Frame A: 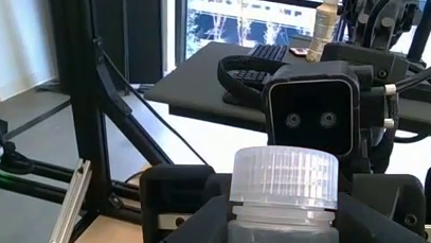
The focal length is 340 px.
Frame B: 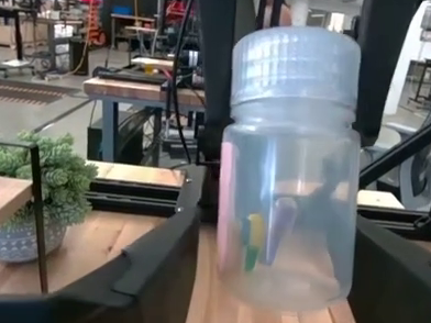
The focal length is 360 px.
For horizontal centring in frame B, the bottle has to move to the left.
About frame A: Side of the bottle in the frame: right.
